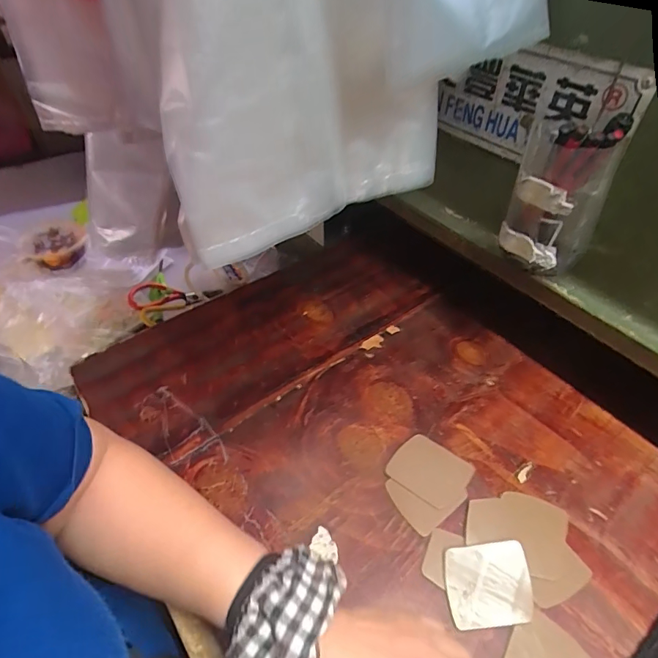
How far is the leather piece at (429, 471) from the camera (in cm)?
42.3
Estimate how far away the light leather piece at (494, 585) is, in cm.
35.2
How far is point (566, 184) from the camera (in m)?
0.34
